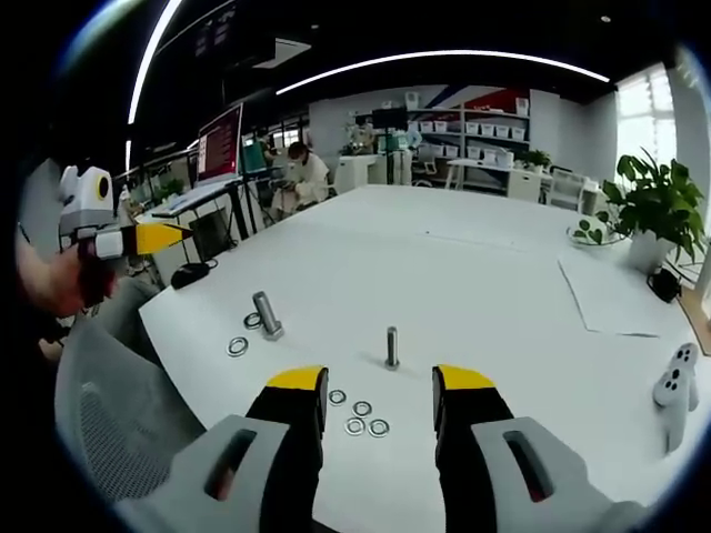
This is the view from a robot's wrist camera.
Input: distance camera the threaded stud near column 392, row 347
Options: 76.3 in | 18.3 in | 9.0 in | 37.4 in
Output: 9.0 in
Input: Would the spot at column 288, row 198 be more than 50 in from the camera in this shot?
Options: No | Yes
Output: Yes
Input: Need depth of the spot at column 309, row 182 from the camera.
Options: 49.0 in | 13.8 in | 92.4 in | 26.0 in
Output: 92.4 in
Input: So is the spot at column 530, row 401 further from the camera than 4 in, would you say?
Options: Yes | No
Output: Yes
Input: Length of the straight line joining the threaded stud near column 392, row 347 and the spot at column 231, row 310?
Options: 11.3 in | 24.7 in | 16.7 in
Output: 11.3 in
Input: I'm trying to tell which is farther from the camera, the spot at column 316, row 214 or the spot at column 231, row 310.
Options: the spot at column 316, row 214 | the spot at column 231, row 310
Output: the spot at column 316, row 214
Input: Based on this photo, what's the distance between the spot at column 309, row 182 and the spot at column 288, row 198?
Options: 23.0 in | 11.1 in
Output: 11.1 in
